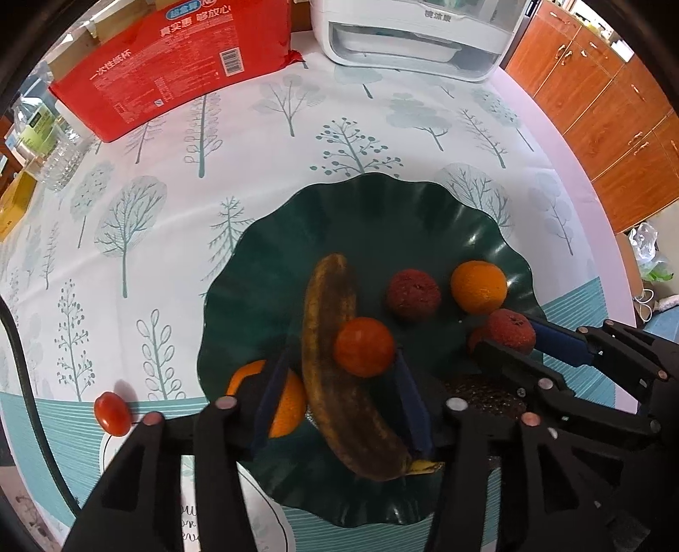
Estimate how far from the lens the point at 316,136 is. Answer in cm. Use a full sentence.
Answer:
From where the picture was taken, the point at 316,136 is about 20.8 centimeters away.
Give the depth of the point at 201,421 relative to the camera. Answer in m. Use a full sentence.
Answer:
The distance between the lens and the point at 201,421 is 0.066 meters.
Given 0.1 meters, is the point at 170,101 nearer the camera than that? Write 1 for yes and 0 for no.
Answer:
0
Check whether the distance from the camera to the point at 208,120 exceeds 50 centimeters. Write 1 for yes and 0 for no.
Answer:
0
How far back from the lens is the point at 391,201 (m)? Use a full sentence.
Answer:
The point at 391,201 lies at roughly 0.172 meters from the camera.
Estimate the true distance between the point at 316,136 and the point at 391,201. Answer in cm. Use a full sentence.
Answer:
A straight line from the point at 316,136 to the point at 391,201 would be 10.2 centimeters long.
